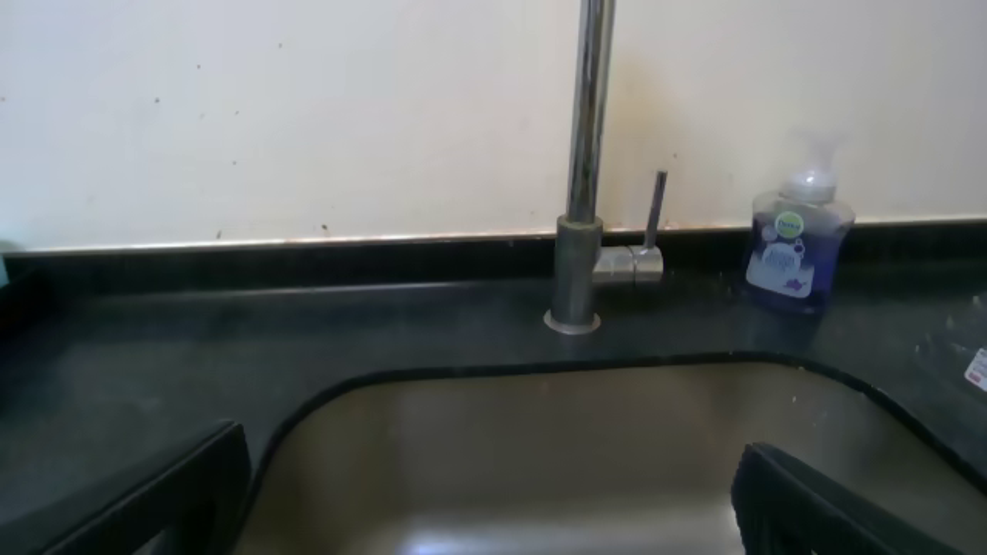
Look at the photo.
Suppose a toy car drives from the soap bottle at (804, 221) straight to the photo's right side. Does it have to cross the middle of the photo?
No.
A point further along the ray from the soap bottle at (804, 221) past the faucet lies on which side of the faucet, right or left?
Left.
